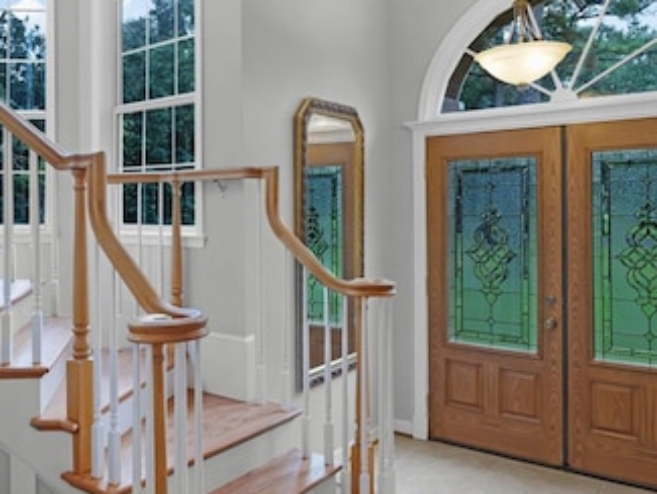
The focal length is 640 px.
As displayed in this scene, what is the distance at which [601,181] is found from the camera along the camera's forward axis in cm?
404

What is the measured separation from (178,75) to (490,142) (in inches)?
80.5

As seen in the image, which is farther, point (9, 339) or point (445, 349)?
point (445, 349)

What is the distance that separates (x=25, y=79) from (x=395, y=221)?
8.82ft

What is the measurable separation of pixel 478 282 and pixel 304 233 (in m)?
1.39

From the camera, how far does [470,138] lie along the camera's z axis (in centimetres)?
437

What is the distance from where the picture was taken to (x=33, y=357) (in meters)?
2.07

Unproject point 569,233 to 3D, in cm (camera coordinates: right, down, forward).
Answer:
(138, -9, 413)

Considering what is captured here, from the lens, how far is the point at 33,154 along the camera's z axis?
2.01m

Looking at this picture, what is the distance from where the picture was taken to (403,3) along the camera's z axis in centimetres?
451

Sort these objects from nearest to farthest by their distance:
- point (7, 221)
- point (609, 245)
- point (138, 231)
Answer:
point (7, 221), point (138, 231), point (609, 245)

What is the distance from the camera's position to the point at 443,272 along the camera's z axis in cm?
451

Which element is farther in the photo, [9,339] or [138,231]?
[138,231]

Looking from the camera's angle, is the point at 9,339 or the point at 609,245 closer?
the point at 9,339

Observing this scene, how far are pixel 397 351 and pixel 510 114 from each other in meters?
1.75

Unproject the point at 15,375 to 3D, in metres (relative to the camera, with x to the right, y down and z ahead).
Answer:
(-1.07, 0.44, 2.04)

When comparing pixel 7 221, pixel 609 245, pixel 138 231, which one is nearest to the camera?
pixel 7 221

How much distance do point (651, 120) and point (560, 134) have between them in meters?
0.45

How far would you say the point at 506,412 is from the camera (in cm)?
435

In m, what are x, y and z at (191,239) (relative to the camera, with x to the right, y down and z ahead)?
(-0.74, -0.04, 3.31)

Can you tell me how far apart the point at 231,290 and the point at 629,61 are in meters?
2.63

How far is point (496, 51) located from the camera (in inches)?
133

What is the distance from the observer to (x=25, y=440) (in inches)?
82.4
